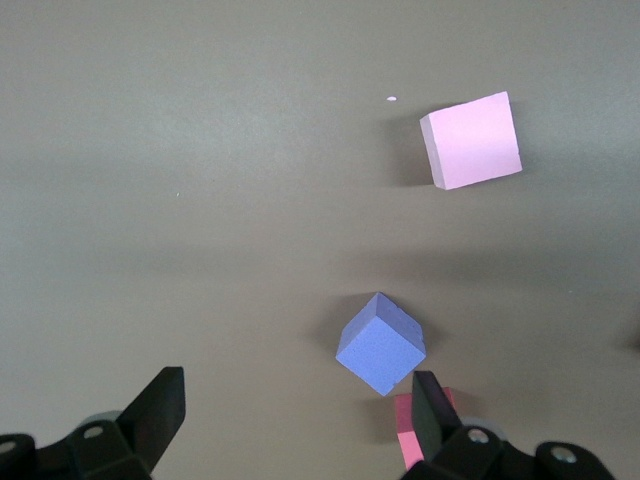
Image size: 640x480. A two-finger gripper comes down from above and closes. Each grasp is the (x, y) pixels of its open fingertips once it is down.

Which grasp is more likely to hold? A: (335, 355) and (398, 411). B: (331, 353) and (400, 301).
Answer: B

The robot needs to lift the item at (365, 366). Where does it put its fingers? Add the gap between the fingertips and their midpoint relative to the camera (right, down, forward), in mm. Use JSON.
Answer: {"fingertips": [[346, 312], [414, 368]], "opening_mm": 89, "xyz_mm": [56, 94, 381]}

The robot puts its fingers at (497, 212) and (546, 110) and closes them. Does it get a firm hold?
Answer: No

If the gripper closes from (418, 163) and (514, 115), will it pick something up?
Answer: Yes

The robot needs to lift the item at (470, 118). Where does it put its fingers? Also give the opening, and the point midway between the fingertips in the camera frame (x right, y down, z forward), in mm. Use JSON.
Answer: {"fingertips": [[418, 156], [516, 128]], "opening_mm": 81, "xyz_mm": [121, -86, 327]}

